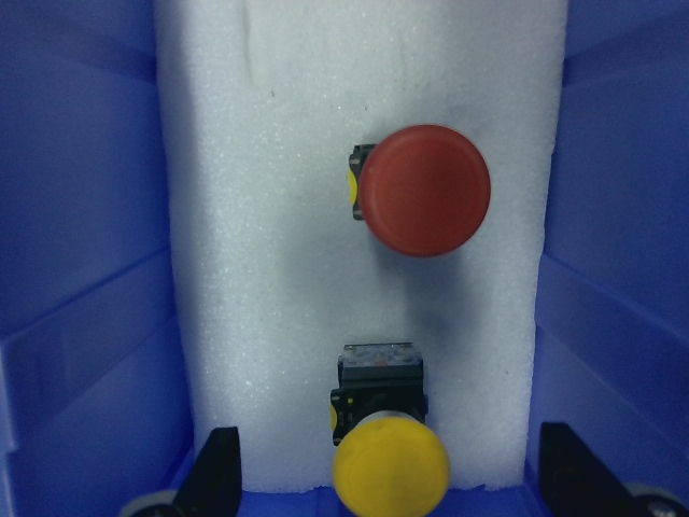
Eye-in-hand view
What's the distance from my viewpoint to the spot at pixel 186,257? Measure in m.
Looks like 0.223 meters.
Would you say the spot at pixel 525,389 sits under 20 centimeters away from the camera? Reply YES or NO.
NO.
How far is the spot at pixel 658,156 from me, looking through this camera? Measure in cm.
Looks like 14.5 centimeters.
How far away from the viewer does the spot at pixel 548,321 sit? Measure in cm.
About 21.6 centimeters.
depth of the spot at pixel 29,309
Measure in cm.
13.6 centimeters or so.
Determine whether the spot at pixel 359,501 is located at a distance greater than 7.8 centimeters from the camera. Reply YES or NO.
YES.
